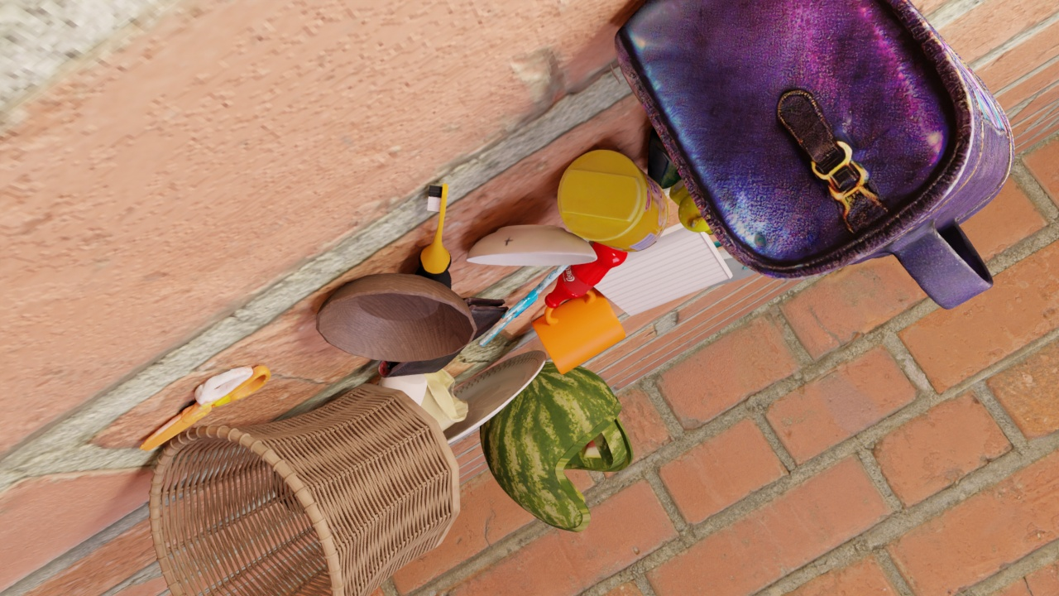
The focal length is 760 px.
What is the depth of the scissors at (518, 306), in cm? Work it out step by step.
Opposite edges: (478, 344), (567, 265)
True size parallel to the image plane: about 12.4 cm
Size in pixels = sqrt((567 - 478)^2 + (344 - 265)^2) = 119 px
Depth = focal length * true size / size in pixels = 760 * 12.4 / 119 = 79.2 cm
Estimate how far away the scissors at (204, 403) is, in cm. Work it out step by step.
Opposite edges: (139, 446), (270, 372)
True size parallel to the image plane: about 11.9 cm
Size in pixels = sqrt((270 - 139)^2 + (446 - 372)^2) = 150 px
Depth = focal length * true size / size in pixels = 760 * 11.9 / 150 = 60.3 cm
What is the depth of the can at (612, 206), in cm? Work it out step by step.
Opposite edges: (557, 200), (665, 200)
True size parallel to the image plane: about 8.5 cm
Size in pixels = 665 - 557 = 108 px
Depth = focal length * true size / size in pixels = 760 * 8.5 / 108 = 59.8 cm
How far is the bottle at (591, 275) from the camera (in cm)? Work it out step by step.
Opposite edges: (546, 306), (615, 248)
True size parallel to the image plane: about 9.6 cm
Size in pixels = sqrt((615 - 546)^2 + (306 - 248)^2) = 90 px
Depth = focal length * true size / size in pixels = 760 * 9.6 / 90 = 81.1 cm
